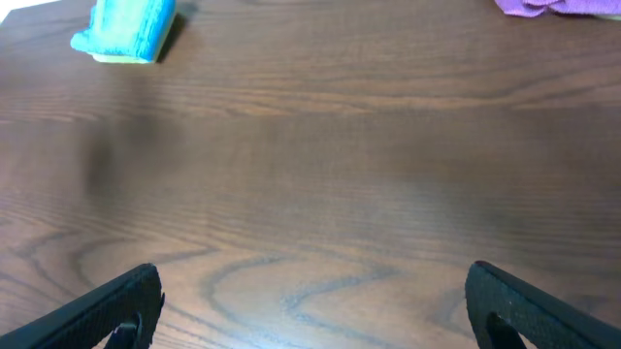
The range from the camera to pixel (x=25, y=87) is 61.9 centimeters.
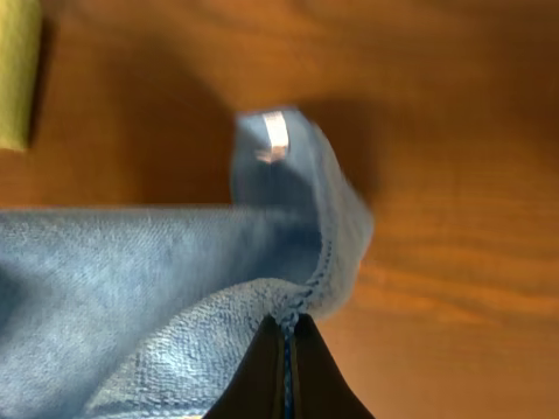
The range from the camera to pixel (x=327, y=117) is 29.2 centimeters.
